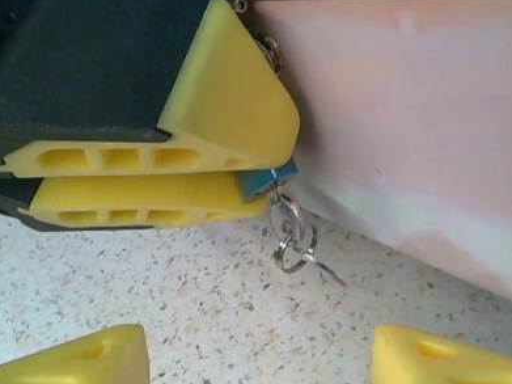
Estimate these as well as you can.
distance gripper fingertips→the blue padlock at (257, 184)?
4.8cm

